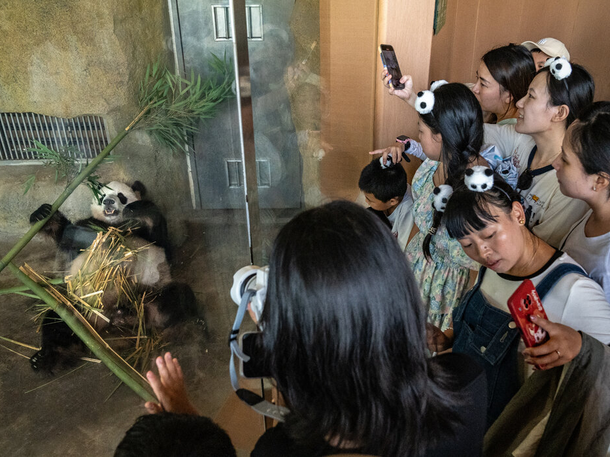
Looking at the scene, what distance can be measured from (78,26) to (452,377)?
2.63ft

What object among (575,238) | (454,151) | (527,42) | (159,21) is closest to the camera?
(159,21)

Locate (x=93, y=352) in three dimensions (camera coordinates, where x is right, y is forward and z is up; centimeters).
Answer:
(-39, 89, -23)

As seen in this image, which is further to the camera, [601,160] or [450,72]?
[450,72]

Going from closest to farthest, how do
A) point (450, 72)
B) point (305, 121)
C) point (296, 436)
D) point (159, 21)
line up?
point (296, 436) → point (159, 21) → point (305, 121) → point (450, 72)

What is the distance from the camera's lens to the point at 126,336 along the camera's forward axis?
946mm

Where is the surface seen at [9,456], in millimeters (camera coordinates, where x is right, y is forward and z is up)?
(-459, 741, -355)

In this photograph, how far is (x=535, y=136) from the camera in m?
1.61

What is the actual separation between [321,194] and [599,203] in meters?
1.13

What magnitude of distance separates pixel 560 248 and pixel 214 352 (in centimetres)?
101

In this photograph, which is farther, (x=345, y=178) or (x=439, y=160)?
(x=345, y=178)

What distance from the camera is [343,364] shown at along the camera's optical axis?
618 millimetres

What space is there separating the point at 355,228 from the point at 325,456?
30 centimetres

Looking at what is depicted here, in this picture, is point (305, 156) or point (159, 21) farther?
point (305, 156)

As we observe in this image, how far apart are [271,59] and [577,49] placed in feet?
9.00

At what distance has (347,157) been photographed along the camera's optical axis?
88.8 inches

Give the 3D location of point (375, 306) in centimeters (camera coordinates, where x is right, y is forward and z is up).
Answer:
(9, 61, -10)

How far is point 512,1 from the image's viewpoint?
10.5 feet

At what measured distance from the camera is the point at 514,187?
5.30ft

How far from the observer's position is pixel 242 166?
4.57 ft

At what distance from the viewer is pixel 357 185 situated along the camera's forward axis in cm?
232

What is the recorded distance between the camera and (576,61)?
337 cm

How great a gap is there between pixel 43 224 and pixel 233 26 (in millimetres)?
740
